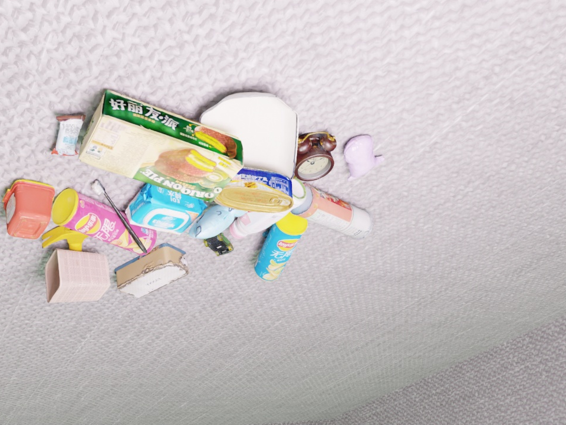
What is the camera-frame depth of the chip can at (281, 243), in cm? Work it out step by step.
Edges: (297, 215), (261, 278)
Real span across the view ≈ 16.4 cm
Span in the image = √((297 − 261)² + (278 − 215)²) = 73 px
Focal length ≈ 540 px
Distance from the camera = focal length × real span / span in the image = 540 × 16.4 / 73 = 121.3 cm
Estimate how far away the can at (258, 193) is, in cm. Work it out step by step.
Edges: (215, 197), (293, 205)
Real span across the view ≈ 14.0 cm
Span in the image = √((293 − 215)² + (205 − 197)²) = 78 px
Distance from the camera = focal length × real span / span in the image = 540 × 14.0 / 78 = 96.9 cm
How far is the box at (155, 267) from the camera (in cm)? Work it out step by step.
Edges: (117, 287), (185, 253)
Real span across the view ≈ 17.8 cm
Span in the image = √((185 − 117)² + (287 − 253)²) = 76 px
Distance from the camera = focal length × real span / span in the image = 540 × 17.8 / 76 = 126.5 cm
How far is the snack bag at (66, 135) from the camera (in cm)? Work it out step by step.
Edges: (71, 114), (66, 155)
Real span across the view ≈ 6.6 cm
Span in the image = √((71 − 66)² + (155 − 114)²) = 41 px
Distance from the camera = focal length × real span / span in the image = 540 × 6.6 / 41 = 86.9 cm
